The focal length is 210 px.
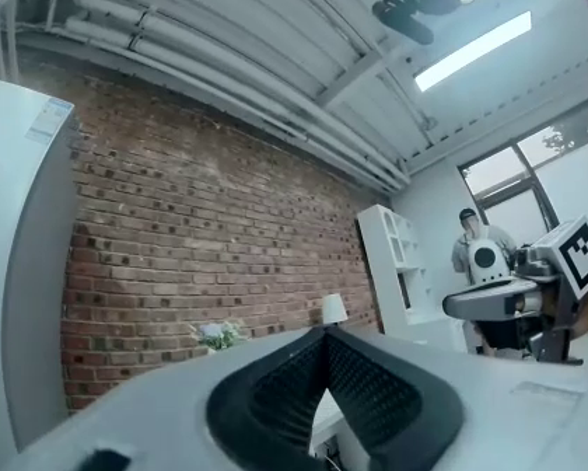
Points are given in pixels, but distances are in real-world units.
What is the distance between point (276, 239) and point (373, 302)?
1.166 m

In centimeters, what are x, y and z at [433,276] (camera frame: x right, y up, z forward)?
(186.6, -57.6, 247.5)

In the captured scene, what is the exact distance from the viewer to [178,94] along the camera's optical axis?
1262 mm

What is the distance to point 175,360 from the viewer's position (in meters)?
0.811

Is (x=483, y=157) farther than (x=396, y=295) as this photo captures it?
Yes

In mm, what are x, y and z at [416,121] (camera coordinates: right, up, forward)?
(1494, 1423, 2156)

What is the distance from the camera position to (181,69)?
1079mm

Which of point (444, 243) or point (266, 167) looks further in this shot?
point (444, 243)

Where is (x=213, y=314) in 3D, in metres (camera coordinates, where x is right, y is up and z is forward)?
(-0.404, -0.393, 1.002)

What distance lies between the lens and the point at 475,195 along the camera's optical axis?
7.727ft

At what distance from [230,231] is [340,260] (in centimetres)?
99.6

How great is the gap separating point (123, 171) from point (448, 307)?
4.367ft

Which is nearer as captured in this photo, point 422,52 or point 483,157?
point 422,52

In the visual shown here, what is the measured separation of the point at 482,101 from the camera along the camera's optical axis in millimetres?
1774

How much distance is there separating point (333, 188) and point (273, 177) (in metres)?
0.781

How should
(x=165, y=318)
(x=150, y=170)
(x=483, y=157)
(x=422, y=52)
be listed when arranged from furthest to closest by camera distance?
(x=483, y=157) → (x=422, y=52) → (x=150, y=170) → (x=165, y=318)

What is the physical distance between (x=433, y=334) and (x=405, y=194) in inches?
86.64

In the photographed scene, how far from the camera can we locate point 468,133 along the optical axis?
85.98 inches

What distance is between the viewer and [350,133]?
72.12 inches

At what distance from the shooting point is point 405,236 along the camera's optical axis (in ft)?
7.306

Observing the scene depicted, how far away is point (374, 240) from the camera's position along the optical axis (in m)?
1.949

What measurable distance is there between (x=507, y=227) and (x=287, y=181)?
293.2 centimetres

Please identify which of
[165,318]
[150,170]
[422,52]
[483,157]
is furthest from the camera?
[483,157]
